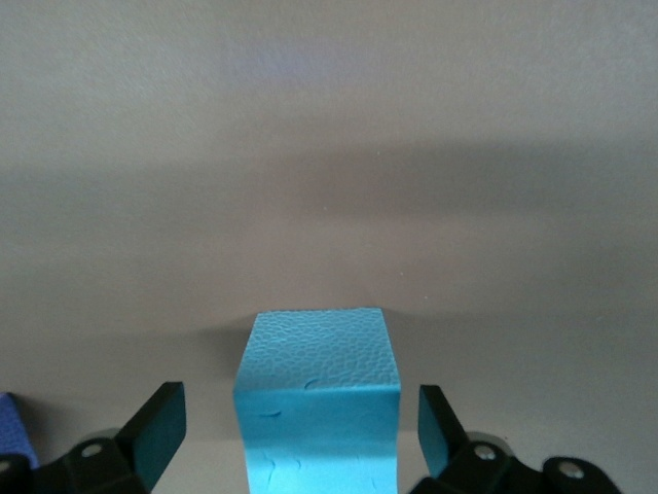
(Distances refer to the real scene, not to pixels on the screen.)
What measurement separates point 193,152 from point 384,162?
0.262ft

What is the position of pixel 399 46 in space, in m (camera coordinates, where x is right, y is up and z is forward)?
(0.026, 0.078, 0.154)

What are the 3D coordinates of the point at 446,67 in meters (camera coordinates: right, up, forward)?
(0.045, 0.072, 0.156)

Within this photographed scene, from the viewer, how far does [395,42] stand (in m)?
0.153

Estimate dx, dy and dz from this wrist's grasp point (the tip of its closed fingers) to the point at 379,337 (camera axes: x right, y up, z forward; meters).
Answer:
(0.031, 0.022, 0.006)

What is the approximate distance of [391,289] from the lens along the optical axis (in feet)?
0.616

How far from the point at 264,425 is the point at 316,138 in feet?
0.368

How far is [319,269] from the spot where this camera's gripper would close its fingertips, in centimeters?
5.5

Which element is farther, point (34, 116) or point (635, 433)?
point (635, 433)

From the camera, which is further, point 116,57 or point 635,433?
point 635,433

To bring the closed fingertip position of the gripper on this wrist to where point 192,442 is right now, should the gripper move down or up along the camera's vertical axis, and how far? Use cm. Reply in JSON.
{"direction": "down", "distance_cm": 4.6}

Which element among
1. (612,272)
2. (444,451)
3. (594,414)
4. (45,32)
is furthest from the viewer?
(594,414)

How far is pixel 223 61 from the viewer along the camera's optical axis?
0.508 feet

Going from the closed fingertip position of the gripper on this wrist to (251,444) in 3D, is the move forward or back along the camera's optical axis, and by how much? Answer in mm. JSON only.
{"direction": "back", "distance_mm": 21}

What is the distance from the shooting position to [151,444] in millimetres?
122

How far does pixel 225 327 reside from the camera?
0.194 metres

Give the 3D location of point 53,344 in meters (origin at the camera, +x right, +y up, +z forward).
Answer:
(-0.138, -0.047, 0.196)

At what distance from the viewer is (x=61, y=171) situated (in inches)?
6.61

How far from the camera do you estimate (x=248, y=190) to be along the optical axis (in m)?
0.172

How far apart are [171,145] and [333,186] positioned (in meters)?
0.070

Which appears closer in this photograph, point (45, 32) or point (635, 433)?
point (45, 32)

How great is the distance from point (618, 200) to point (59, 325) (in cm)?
26.7

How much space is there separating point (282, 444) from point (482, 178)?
13.3cm

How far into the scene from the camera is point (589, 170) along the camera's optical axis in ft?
0.557

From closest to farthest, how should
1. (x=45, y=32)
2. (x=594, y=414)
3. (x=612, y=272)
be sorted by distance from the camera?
(x=45, y=32)
(x=612, y=272)
(x=594, y=414)

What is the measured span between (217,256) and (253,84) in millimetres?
76

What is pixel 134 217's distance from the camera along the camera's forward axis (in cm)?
17.5
